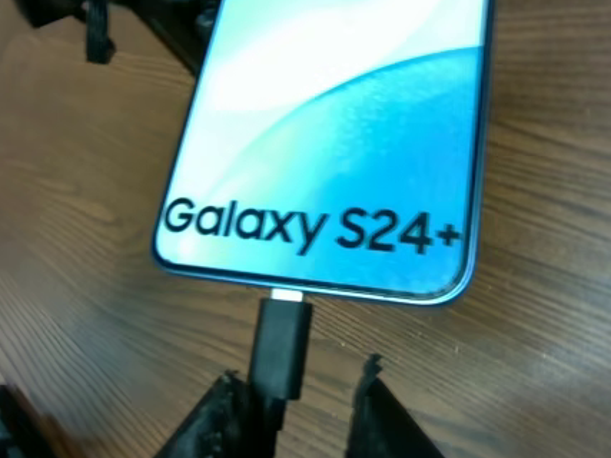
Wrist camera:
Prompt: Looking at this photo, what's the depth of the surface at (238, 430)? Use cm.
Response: 7.0

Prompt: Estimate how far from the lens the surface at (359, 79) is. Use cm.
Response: 10.8

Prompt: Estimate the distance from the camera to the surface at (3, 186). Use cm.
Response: 59.6

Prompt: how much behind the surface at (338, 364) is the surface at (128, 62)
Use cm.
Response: 23.1

